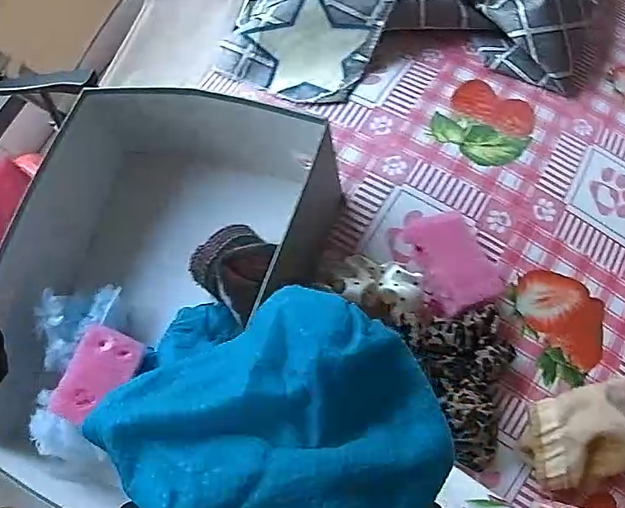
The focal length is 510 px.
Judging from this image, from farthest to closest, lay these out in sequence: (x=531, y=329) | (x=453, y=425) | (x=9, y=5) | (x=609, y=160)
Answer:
1. (x=9, y=5)
2. (x=609, y=160)
3. (x=531, y=329)
4. (x=453, y=425)

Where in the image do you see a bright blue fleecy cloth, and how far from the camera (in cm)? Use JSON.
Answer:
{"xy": [276, 473], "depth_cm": 7.0}

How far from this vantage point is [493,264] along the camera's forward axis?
0.36 m

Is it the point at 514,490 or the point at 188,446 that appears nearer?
the point at 188,446

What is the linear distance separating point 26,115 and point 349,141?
3.566ft

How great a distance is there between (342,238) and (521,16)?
9.96 inches

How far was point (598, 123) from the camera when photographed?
392 mm

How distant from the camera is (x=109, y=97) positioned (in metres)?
0.36

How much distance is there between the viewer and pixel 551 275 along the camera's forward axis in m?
0.35

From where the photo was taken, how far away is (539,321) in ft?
1.11

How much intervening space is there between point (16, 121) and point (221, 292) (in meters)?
1.12

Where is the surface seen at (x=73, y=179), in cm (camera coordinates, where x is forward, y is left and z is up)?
(37.5, 19.0, 6.5)

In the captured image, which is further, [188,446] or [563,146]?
[563,146]

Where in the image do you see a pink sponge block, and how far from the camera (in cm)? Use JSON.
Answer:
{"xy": [96, 372], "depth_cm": 30.7}

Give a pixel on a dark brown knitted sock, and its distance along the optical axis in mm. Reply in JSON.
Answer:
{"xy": [231, 258], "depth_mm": 317}

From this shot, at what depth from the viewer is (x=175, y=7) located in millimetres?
972

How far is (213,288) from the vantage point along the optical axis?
0.35 metres

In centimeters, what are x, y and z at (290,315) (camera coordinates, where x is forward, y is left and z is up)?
(8.5, 0.4, -1.0)

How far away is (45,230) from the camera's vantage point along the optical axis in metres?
0.36

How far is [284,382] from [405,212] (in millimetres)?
322
